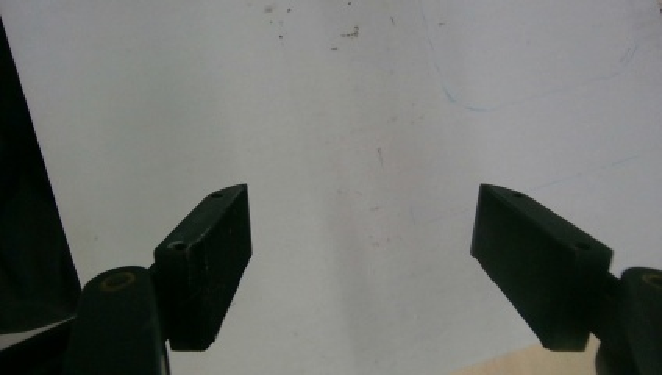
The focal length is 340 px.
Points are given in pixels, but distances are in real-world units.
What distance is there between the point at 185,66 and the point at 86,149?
93 millimetres

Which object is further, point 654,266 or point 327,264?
point 654,266

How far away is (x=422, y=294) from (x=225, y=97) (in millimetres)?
213

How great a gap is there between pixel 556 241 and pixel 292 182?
7.88 inches

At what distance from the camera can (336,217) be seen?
260mm

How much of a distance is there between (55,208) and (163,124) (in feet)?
0.345

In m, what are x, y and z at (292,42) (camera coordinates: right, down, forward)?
(-0.028, -0.109, 0.256)

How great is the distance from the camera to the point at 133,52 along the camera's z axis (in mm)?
246

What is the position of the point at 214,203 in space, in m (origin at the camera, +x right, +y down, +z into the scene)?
(-0.031, 0.004, 0.090)

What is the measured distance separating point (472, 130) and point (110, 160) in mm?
275

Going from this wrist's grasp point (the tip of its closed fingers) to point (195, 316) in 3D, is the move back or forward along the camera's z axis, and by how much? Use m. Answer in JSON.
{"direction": "back", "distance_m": 0.041}

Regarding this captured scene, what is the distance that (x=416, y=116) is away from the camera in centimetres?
26.5

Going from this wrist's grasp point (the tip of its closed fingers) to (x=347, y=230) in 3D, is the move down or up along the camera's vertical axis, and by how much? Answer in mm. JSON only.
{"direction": "down", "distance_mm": 27}

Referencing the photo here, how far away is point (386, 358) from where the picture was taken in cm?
26.3

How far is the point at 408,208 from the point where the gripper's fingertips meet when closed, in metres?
0.161

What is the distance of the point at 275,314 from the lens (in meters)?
0.255

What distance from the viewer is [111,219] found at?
0.802 feet

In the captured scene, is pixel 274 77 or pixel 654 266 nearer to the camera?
pixel 274 77

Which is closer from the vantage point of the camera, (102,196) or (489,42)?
(102,196)

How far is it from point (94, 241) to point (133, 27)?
15.8cm

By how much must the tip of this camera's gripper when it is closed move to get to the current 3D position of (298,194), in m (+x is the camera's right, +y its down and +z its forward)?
(-0.032, -0.001, 0.145)

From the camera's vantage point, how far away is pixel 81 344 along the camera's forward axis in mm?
52

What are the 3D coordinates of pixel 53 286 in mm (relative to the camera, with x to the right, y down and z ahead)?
(-211, 76, 257)

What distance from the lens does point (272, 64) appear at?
0.255m

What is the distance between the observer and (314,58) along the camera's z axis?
0.258 metres
